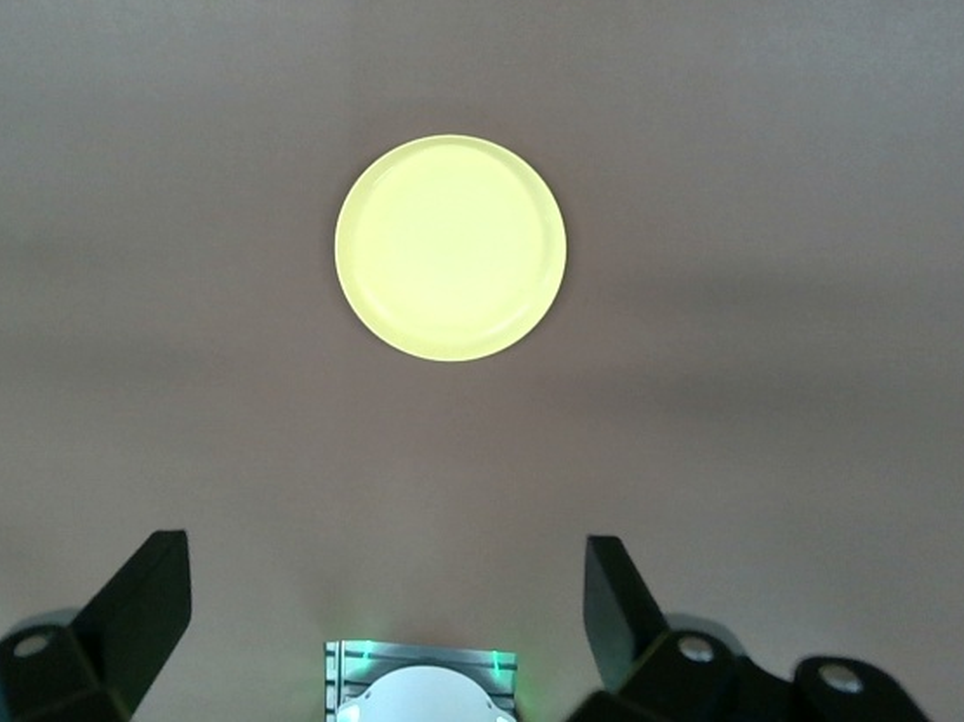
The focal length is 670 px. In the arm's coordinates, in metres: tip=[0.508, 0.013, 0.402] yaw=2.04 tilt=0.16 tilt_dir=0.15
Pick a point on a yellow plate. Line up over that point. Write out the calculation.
Yellow plate: at (452, 231)
Where the gripper would land: (445, 248)
Offset right in the picture ≈ 0.006 m
Offset up in the picture ≈ 0.014 m
Picture right, in the arm's axes = (cos(yaw), sin(yaw)) = (cos(2.04), sin(2.04)) = (-0.452, 0.892)
Picture up, in the arm's axes = (-sin(yaw), cos(yaw)) = (-0.892, -0.452)
Move = offset right · picture right + offset up · picture up = 0.006 · (-0.452, 0.892) + 0.014 · (-0.892, -0.452) = (-0.015, -0.001) m
Target = tip + move = (0.508, 0.013) + (-0.015, -0.001) = (0.493, 0.012) m
Distance to move = √((-0.015)² + (-0.001)²) = 0.015 m
Lined up already (within 0.02 m)? 0.015 < 0.02, so yes
